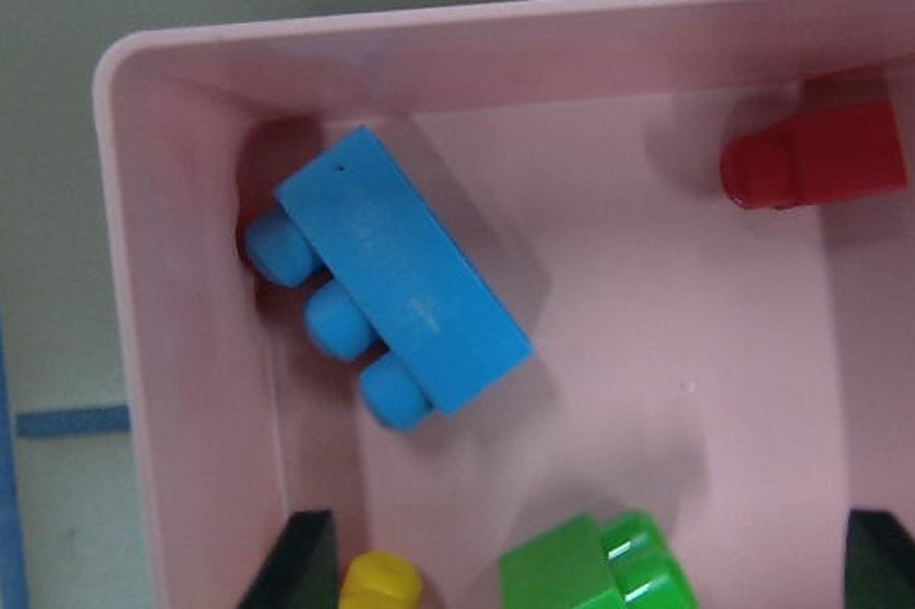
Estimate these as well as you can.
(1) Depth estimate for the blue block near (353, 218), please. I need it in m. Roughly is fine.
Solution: 0.27 m
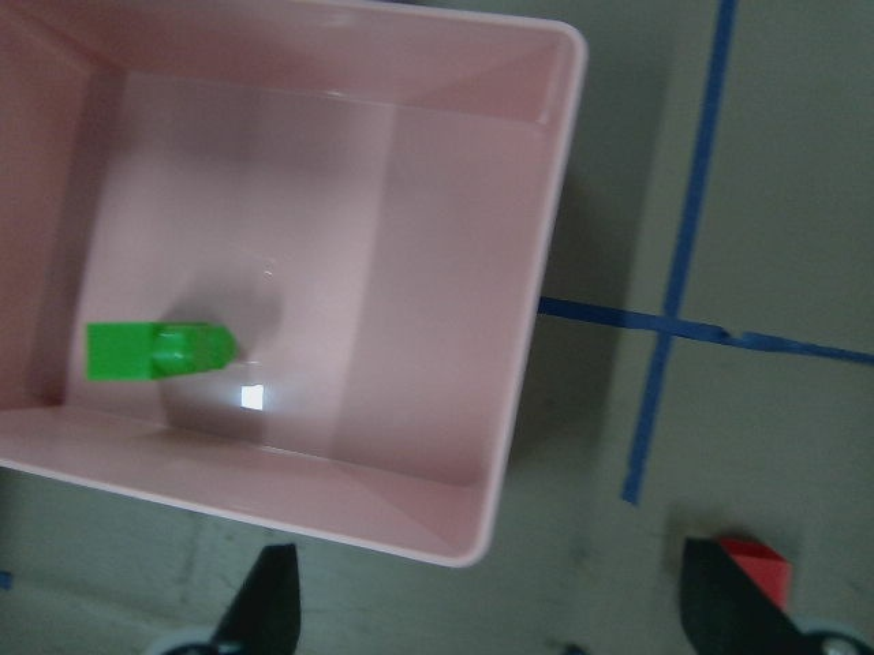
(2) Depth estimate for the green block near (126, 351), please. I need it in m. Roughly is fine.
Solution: 0.33 m
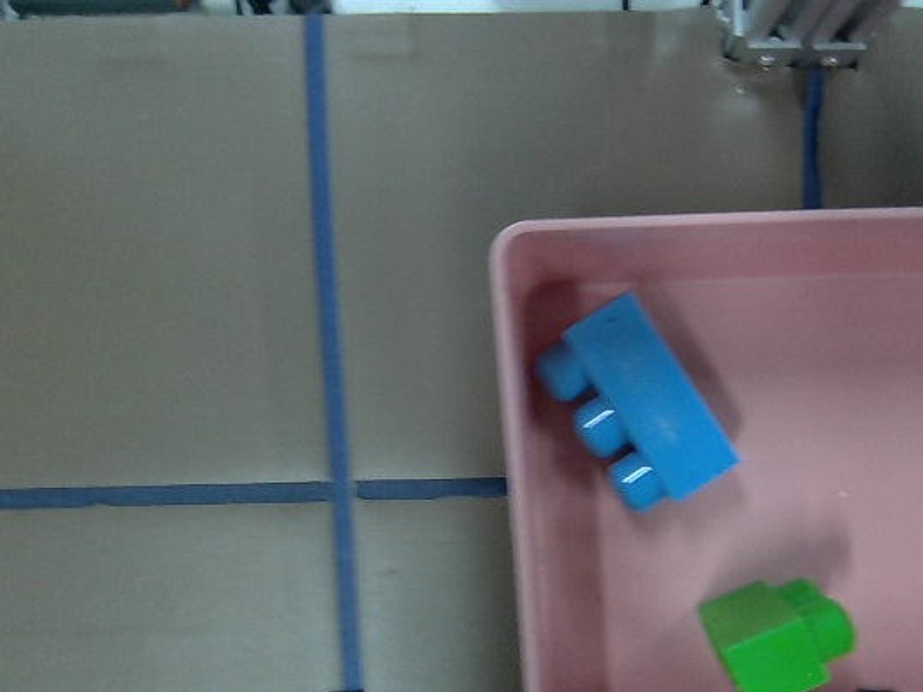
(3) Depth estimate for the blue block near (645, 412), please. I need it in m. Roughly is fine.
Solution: 0.37 m
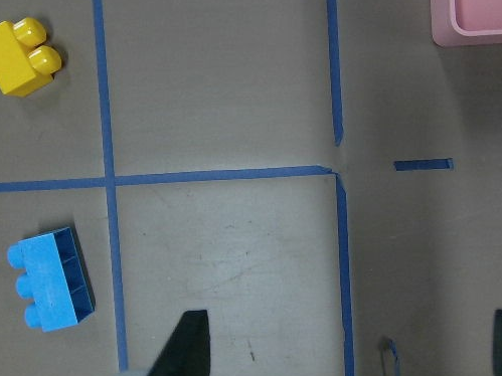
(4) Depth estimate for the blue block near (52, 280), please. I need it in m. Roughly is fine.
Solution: 0.46 m
